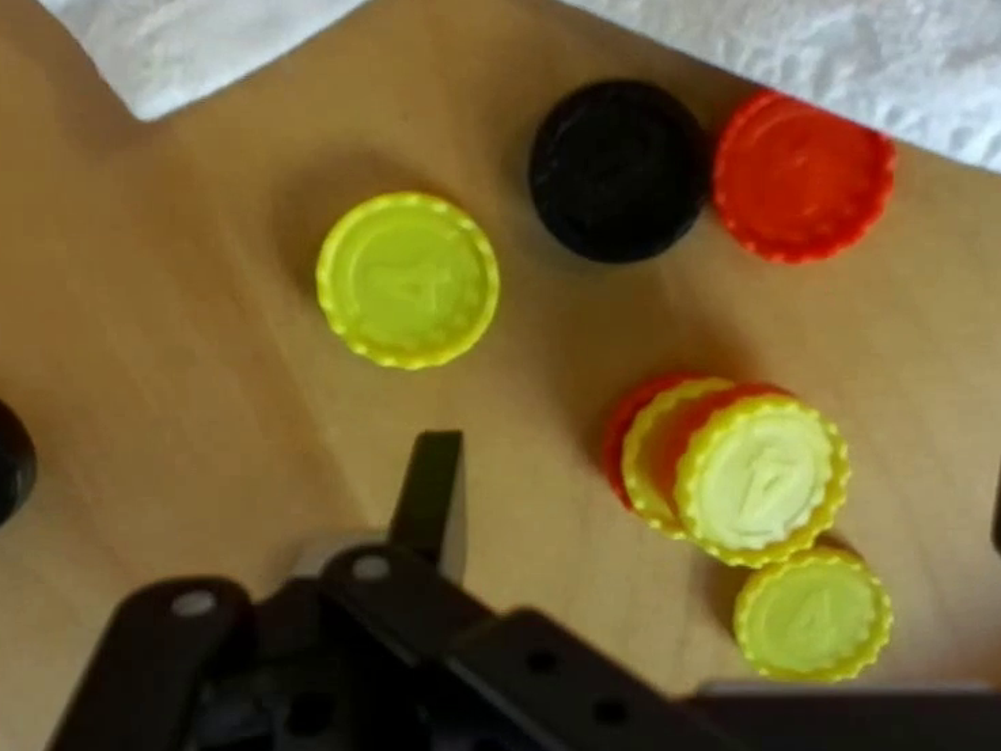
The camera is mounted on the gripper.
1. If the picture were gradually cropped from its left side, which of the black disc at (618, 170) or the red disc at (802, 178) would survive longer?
The red disc
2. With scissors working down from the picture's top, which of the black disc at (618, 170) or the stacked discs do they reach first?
The black disc
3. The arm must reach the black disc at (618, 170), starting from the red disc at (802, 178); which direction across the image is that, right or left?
Left
